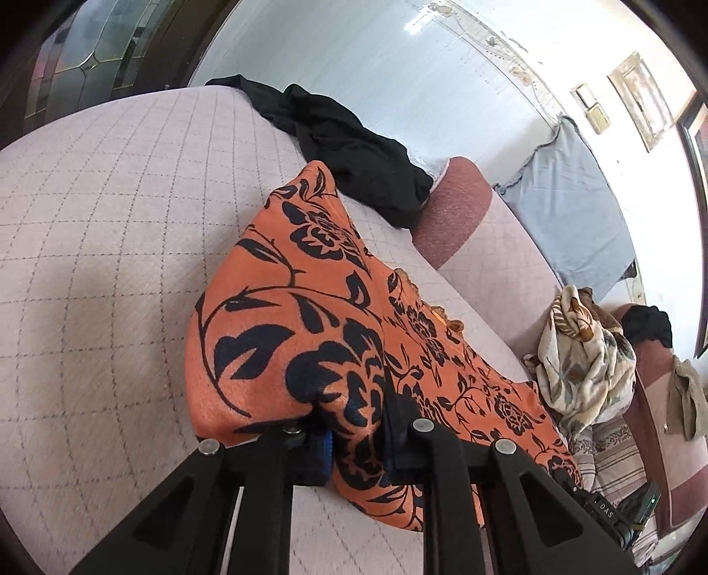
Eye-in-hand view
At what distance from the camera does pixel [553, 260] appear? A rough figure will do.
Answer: 0.62 m
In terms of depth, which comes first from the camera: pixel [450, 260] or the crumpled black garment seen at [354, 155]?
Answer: the crumpled black garment seen at [354, 155]
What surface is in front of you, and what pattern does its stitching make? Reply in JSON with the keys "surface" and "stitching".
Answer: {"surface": "light-coloured quilted cover", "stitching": "grid of crossing lines"}
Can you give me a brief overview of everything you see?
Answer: My black gripper is at a piece of orange fabric with a dark floral print, lying on a pale quilted surface. A crumpled black cloth lies behind it, and more fabrics, including a blue-grey one and a bundled patterned one, are off to the right. There is a pale wall in the background with a few things mounted on it.
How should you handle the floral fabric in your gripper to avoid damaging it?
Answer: Grip gently and lift slowly without tugging.
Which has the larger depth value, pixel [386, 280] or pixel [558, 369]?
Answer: pixel [558, 369]
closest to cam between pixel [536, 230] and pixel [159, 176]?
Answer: pixel [159, 176]
